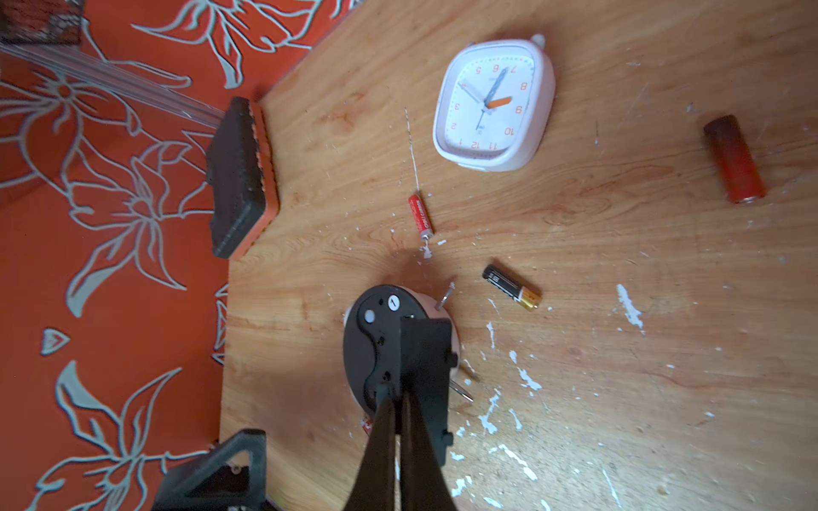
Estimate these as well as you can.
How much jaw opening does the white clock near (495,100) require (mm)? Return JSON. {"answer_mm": 99}
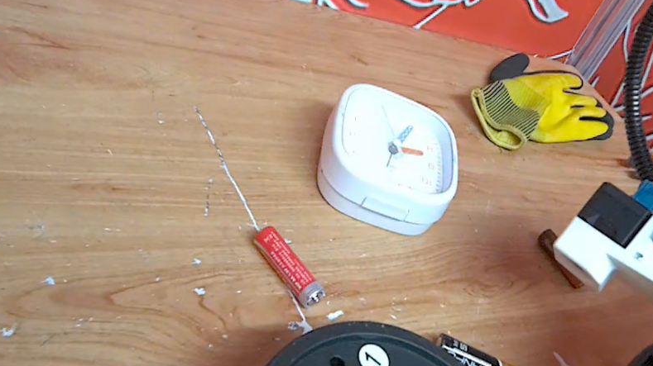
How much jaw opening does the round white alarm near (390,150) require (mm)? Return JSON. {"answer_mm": 92}
